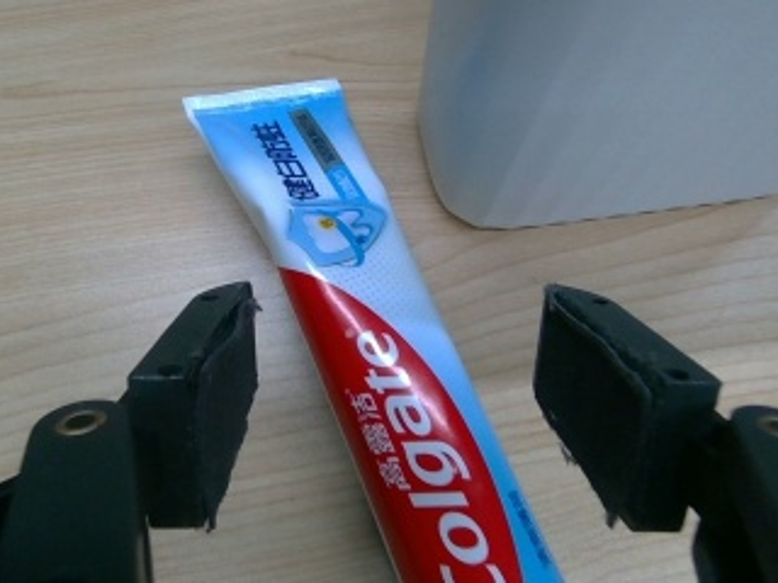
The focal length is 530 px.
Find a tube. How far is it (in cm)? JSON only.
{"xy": [460, 533], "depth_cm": 11.9}
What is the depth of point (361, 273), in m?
0.149
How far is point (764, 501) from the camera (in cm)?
5.4
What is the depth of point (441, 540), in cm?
11.9
